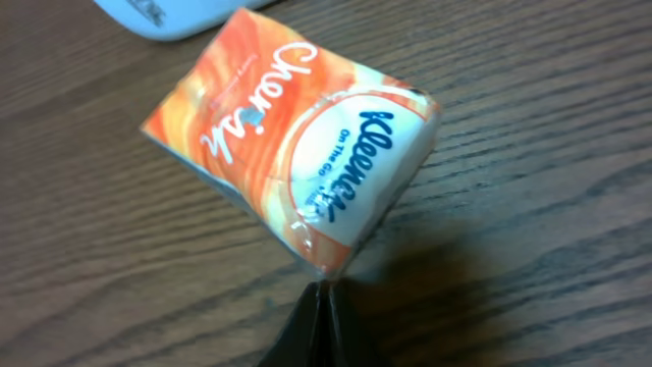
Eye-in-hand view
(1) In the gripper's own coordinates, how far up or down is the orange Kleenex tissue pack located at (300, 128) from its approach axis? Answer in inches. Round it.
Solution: up: 2 inches
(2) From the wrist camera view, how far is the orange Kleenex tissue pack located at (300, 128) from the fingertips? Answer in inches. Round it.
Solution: 2 inches
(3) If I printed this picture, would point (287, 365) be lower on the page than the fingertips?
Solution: yes
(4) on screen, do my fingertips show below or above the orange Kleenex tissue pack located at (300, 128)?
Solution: below
